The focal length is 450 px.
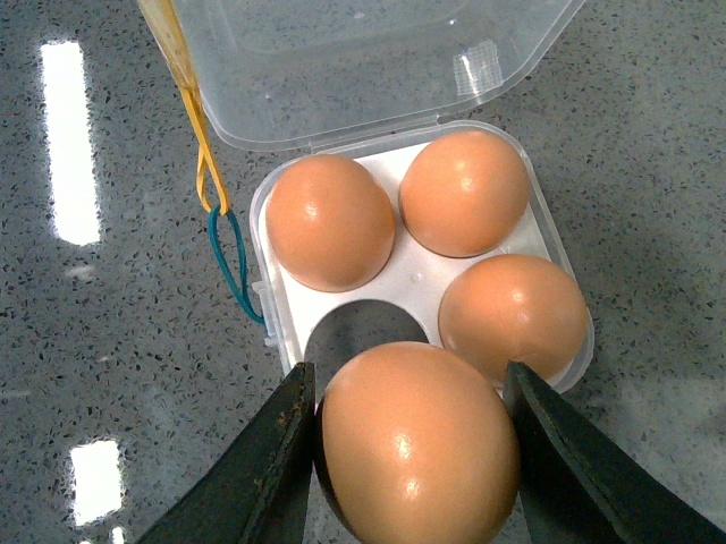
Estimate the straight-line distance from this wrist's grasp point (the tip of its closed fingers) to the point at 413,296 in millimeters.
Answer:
55

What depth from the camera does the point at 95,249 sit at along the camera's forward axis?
0.611 feet

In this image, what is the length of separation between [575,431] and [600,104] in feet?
0.62

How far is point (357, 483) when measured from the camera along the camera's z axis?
0.260 feet

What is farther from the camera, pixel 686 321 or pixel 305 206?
pixel 686 321

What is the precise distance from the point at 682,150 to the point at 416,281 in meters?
0.15

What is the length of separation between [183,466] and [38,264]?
103 millimetres

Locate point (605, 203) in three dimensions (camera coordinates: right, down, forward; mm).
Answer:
(106, -32, 197)

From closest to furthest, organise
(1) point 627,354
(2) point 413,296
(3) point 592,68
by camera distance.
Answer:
(2) point 413,296 → (1) point 627,354 → (3) point 592,68

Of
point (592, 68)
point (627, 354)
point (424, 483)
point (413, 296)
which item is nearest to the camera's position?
point (424, 483)

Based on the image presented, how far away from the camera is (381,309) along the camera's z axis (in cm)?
15.5

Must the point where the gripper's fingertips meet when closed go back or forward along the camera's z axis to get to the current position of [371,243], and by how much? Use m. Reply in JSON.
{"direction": "forward", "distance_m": 0.036}

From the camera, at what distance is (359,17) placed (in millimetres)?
223

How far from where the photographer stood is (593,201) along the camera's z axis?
19.7cm

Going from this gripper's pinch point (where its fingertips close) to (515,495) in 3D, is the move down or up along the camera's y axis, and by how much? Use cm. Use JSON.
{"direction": "down", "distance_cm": 1.8}

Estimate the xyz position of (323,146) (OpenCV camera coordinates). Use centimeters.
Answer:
(-1.4, -4.7, 16.2)

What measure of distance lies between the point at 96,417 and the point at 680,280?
0.785 ft

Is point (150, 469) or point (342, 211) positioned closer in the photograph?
point (342, 211)

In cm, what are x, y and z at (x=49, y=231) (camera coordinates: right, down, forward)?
(-13.2, -1.9, 18.8)

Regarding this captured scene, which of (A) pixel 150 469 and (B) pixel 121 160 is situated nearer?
(A) pixel 150 469

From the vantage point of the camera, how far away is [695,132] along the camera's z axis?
0.678 ft

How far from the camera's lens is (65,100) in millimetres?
205

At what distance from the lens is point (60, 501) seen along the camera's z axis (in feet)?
0.53

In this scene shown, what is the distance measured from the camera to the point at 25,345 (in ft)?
0.57

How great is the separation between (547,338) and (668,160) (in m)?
0.14

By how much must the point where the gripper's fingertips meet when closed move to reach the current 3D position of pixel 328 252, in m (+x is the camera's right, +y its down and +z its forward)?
(-0.018, -0.030, 0.031)

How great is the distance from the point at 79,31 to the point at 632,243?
0.27 m
